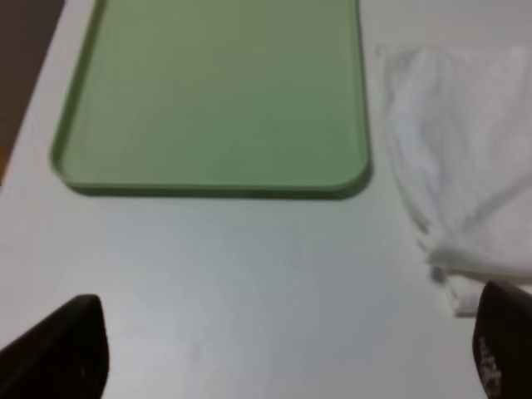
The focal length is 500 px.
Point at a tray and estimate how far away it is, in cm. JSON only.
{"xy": [216, 92], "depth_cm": 43.8}
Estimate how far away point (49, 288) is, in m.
0.354
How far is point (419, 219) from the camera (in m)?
0.356
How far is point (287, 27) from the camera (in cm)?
47.5
